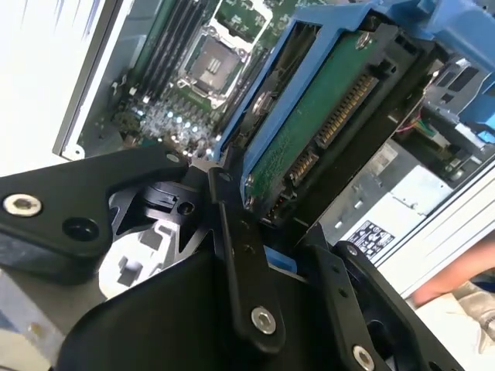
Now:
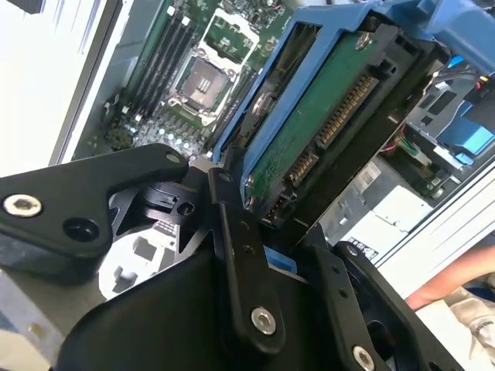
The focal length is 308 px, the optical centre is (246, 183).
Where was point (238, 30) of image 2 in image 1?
[250, 7]
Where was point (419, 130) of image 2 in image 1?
[438, 109]
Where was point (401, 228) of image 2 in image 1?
[418, 211]
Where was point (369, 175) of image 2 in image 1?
[385, 158]
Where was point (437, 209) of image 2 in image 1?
[454, 193]
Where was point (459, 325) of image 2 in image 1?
[467, 319]
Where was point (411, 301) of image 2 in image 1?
[420, 294]
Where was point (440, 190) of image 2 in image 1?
[459, 172]
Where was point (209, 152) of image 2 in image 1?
[219, 136]
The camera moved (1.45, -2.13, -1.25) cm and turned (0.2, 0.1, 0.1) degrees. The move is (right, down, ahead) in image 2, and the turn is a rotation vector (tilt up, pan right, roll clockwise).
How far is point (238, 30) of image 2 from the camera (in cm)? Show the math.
Match in image 1: (250, 7)
Lens distortion: small
With the camera's turn undone = (250, 7) rotated by (-0.2, -0.1, -0.1) degrees = (249, 8)
Shift in y = 8 - 30 = -22 px
Pixels from centre = 8 - 183 = -175 px
Depth = (focal length * move down - pixels from centre * move ahead) / shift = (308 * (-2.13) - (-175) * (-1.25)) / (-22) = (-656.04 - 218.75) / (-22) = -874.79 / (-22) = 39.8 cm
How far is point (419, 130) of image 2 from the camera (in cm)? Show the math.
Match in image 1: (438, 109)
Lens distortion: small
With the camera's turn undone = (438, 109) rotated by (-0.2, -0.1, -0.1) degrees = (437, 110)
Shift in y = 110 - 130 = -20 px
Pixels from centre = 110 - 183 = -73 px
Depth = (focal length * move down - pixels from centre * move ahead) / shift = (308 * (-2.13) - (-73) * (-1.25)) / (-20) = (-656.04 - 91.25) / (-20) = -747.29 / (-20) = 37.4 cm
